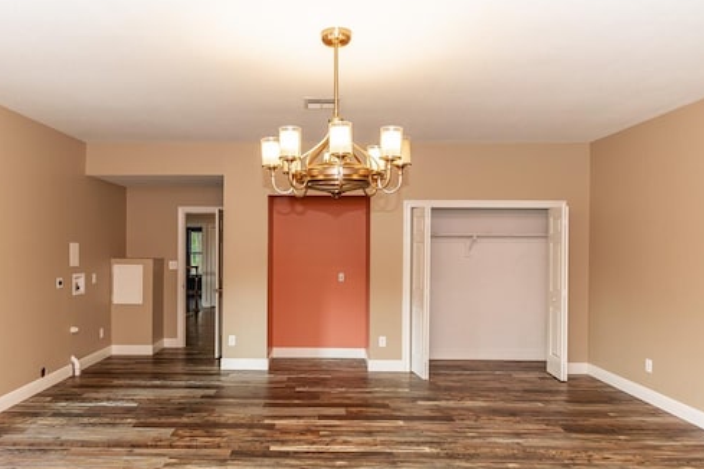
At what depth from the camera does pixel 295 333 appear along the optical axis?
6437 millimetres

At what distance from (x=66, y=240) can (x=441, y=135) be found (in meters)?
4.24

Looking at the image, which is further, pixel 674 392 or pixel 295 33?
pixel 674 392

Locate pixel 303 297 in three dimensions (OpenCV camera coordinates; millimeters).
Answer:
(-680, 858, 6447)

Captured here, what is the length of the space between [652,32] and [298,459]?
3.37 metres

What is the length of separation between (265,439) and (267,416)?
0.51 metres

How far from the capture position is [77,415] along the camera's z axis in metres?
3.85

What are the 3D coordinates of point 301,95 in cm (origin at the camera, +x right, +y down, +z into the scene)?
(-41, -111, 383)

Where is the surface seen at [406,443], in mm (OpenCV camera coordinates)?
(398, 1556, 3538)

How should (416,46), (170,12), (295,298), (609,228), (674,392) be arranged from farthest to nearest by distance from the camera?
(295,298), (609,228), (674,392), (416,46), (170,12)

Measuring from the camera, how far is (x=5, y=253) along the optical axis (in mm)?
3922

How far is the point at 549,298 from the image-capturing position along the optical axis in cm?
595

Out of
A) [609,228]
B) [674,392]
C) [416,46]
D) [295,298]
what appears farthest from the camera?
[295,298]

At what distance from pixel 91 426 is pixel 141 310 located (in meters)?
2.76

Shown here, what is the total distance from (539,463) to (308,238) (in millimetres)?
3944

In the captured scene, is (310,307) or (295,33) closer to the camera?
(295,33)

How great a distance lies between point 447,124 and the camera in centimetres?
483

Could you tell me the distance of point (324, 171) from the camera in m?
2.63

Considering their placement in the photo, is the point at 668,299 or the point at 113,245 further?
the point at 113,245

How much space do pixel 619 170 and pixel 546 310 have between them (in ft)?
6.49

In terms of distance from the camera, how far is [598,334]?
5.66 meters

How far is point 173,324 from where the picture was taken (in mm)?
6765

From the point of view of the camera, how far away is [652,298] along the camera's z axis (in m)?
4.74
